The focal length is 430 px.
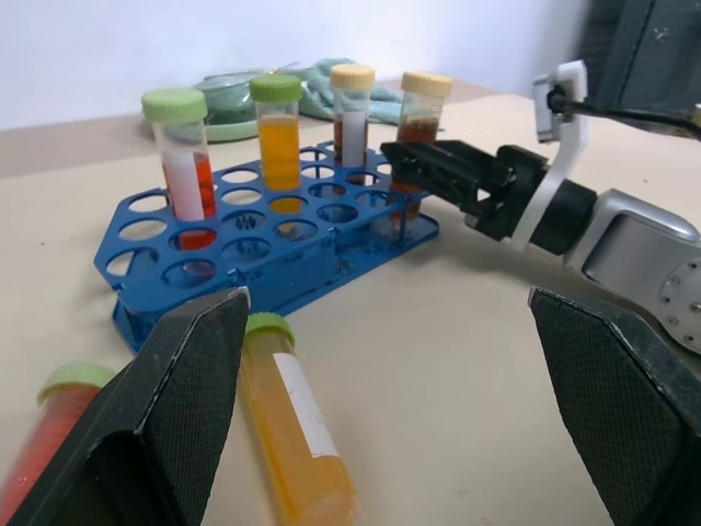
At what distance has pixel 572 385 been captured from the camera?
3.29 inches

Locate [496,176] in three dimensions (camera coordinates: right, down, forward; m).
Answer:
(0.093, -0.056, 0.279)

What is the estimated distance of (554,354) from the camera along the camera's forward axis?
0.299 ft

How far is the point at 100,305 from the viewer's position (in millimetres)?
273

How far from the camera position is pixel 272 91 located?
0.27 m

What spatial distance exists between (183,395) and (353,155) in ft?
0.99

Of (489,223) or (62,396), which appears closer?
(62,396)

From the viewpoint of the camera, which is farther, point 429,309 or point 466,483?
point 429,309

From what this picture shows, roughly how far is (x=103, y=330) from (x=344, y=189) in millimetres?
185

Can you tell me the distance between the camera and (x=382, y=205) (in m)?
0.32

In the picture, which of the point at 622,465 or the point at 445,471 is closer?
the point at 622,465

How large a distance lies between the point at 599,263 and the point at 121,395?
284 mm

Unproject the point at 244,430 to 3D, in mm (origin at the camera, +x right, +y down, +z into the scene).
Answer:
(-50, 77, 201)

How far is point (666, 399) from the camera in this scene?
61 millimetres

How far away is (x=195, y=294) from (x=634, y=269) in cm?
25.2

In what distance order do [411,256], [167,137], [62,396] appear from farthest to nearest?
1. [411,256]
2. [167,137]
3. [62,396]

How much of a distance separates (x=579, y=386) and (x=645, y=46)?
4.495 ft

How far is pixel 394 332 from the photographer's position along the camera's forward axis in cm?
26.0

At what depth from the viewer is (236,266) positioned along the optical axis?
0.773 ft

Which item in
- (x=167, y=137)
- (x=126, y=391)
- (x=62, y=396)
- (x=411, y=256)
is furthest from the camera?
(x=411, y=256)

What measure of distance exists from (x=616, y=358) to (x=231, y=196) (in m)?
0.33

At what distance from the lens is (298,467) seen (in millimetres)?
167

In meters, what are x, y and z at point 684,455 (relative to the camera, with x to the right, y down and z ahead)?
(0.046, 0.026, 0.059)
